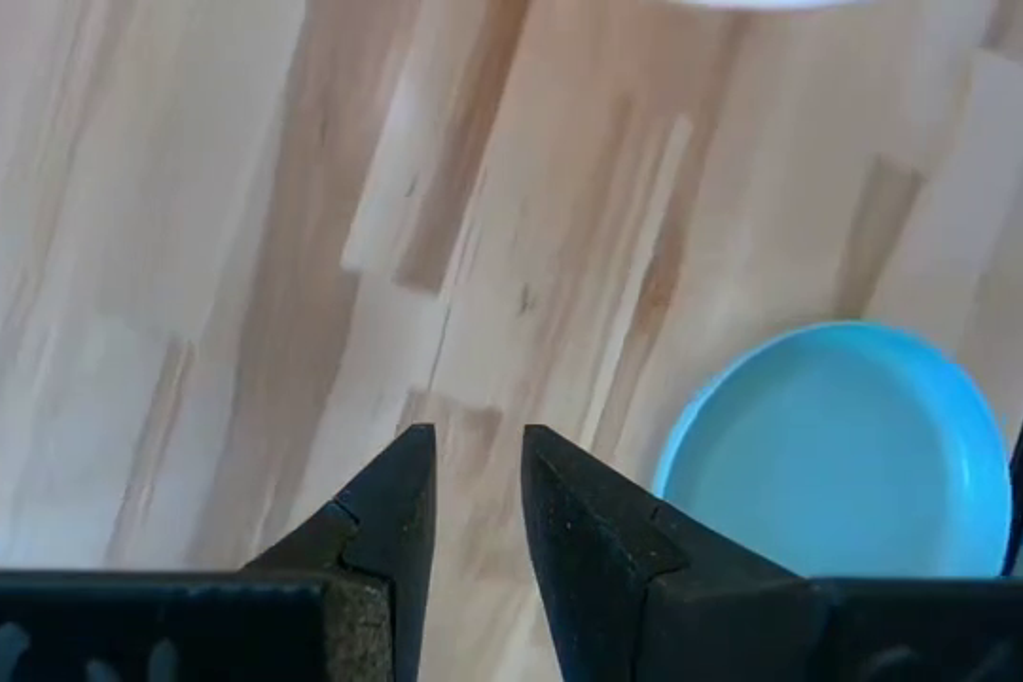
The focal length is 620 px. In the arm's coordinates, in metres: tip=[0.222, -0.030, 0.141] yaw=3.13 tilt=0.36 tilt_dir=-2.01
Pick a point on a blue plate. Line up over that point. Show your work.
Blue plate: pixel (836, 453)
Where the gripper would land: (399, 384)
Gap right in the picture ≈ 0.215 m
Gap up in the picture ≈ -0.039 m
Picture right, in the arm's axes = (cos(yaw), sin(yaw)) = (cos(3.13), sin(3.13)) = (-1.000, 0.012)
Picture up, in the arm's axes = (-sin(yaw), cos(yaw)) = (-0.012, -1.000)
Move = gap right * picture right + gap up * picture up = 0.215 * (-1.000, 0.012) + (-0.039) * (-0.012, -1.000) = (-0.215, 0.042) m
Target = tip + move = (0.222, -0.030) + (-0.215, 0.042) = (0.007, 0.012) m
Length of the move = sqrt((-0.215)^2 + 0.042^2) = 0.219 m
Already lined up (within 0.02 m)? 0.219 >= 0.02, so no
